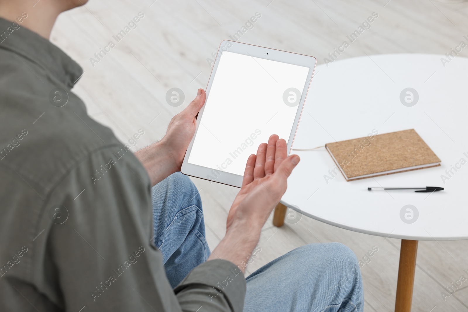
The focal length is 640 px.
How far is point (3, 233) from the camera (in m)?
0.726
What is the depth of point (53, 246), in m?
0.728
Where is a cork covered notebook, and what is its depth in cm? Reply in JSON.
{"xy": [382, 154], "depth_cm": 117.3}
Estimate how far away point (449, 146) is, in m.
1.196
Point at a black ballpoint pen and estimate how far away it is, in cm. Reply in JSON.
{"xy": [419, 189], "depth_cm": 111.5}
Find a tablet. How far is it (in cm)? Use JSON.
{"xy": [247, 109], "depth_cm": 116.1}
